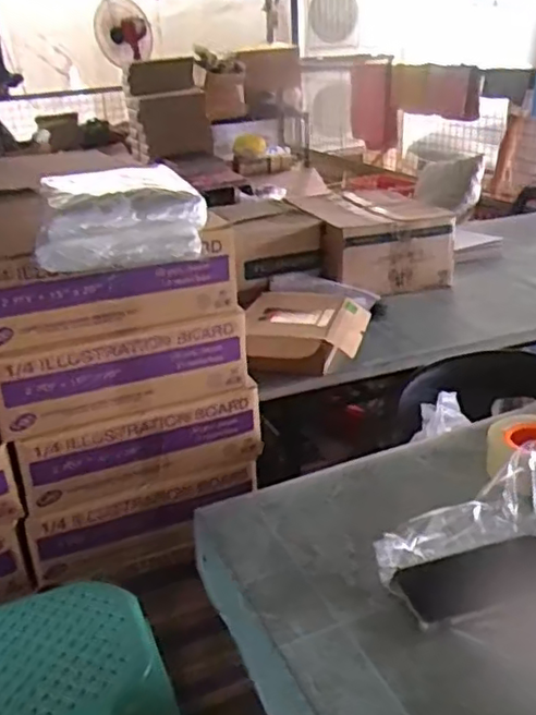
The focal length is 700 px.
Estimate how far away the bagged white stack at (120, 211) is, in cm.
118.5
